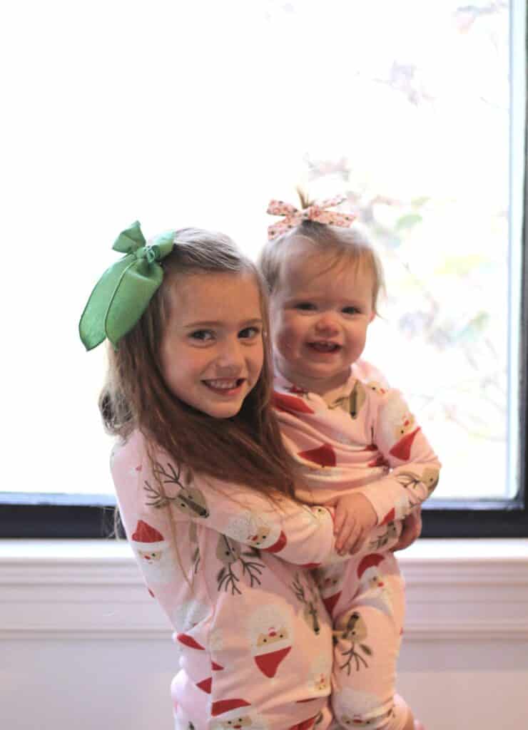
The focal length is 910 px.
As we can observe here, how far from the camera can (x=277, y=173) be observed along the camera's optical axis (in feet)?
5.14

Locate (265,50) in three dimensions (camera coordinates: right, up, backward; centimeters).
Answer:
(0, 54, -154)

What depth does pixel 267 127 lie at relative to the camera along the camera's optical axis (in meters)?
1.56

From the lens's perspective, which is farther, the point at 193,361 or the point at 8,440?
the point at 8,440

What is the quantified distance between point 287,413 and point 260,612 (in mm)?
270

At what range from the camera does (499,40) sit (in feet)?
5.03

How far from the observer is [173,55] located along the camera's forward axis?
1540mm

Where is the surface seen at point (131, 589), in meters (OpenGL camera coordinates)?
(-0.22, -0.36, -1.47)

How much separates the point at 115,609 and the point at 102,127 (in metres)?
0.81

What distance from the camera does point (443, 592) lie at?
4.88 feet

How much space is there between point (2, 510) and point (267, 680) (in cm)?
66

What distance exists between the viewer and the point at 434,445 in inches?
64.7

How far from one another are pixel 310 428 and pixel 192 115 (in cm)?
63

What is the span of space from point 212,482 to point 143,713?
63cm

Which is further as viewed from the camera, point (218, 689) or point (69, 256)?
point (69, 256)

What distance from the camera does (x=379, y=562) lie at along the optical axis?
1244 mm

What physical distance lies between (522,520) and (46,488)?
849mm

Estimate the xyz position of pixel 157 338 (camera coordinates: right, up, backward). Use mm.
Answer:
(-128, 31, -1089)

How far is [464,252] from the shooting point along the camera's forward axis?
159 centimetres

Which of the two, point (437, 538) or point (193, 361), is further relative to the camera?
point (437, 538)

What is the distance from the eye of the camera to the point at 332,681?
3.89ft
